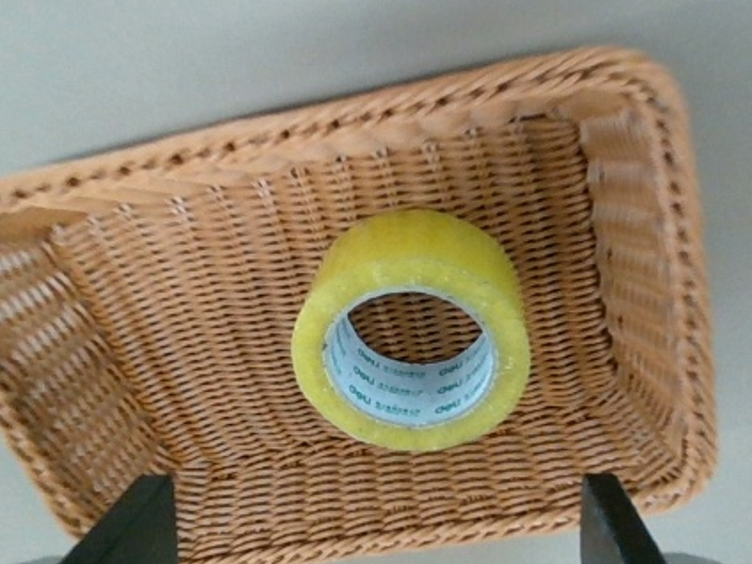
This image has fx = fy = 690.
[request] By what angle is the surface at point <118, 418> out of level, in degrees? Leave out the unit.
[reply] 67
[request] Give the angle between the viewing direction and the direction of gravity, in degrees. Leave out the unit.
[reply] 30
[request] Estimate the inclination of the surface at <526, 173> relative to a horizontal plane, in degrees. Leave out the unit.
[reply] 1
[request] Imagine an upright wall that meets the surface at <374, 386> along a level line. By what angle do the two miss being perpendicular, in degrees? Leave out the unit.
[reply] 85
